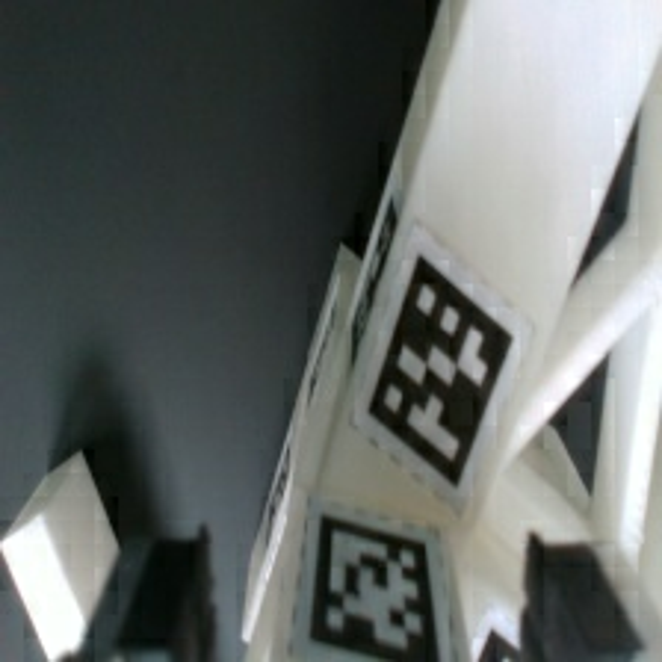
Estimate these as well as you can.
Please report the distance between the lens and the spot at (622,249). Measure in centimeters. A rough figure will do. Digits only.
10

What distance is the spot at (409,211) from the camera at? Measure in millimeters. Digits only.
81

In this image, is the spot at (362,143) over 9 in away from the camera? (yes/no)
No

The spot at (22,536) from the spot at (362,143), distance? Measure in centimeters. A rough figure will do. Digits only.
15

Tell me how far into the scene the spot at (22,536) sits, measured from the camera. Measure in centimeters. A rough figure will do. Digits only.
18

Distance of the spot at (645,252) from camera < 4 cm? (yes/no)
No

